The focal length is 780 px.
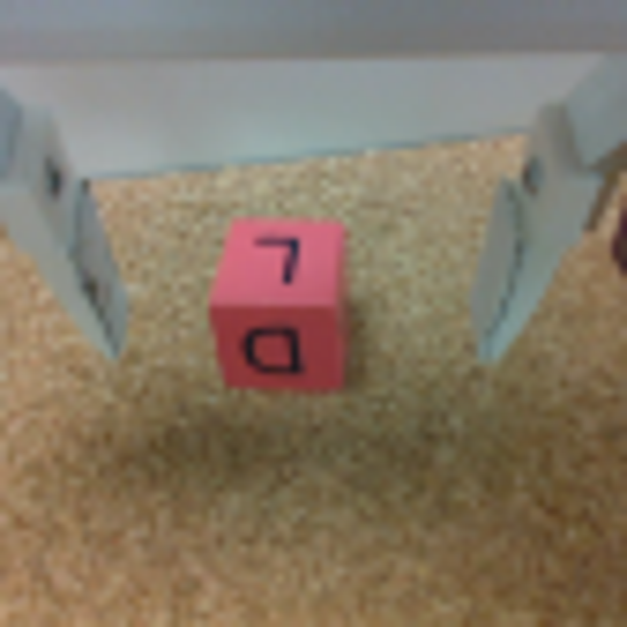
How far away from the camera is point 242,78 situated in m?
0.28

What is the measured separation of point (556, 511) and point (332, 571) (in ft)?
0.18

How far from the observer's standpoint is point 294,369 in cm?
21.5

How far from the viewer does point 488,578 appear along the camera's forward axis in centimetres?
17.9

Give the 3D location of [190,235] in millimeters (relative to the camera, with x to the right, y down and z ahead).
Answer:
(-45, -28, 272)

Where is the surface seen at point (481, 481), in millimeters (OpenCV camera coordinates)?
(40, 42, 197)

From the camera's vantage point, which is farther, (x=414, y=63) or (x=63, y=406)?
(x=414, y=63)

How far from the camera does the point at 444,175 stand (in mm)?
289

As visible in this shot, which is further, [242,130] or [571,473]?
[242,130]

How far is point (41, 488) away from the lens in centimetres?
20.3

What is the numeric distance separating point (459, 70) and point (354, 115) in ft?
0.13

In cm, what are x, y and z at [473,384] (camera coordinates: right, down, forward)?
(4.3, 2.0, 21.9)

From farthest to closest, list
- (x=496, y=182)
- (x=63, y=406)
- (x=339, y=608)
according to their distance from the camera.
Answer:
1. (x=496, y=182)
2. (x=63, y=406)
3. (x=339, y=608)

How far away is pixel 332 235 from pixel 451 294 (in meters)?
0.05

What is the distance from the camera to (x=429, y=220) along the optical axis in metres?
0.27

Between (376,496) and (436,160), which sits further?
(436,160)

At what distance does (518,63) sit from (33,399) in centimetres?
20.2

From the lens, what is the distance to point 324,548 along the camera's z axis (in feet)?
0.61

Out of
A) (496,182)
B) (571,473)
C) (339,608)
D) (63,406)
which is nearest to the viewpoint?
(339,608)

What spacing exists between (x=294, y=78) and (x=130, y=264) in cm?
9.0

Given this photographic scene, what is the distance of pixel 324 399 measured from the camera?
21.9 cm

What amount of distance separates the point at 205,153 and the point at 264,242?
3.78 inches

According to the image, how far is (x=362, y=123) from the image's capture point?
0.30 m
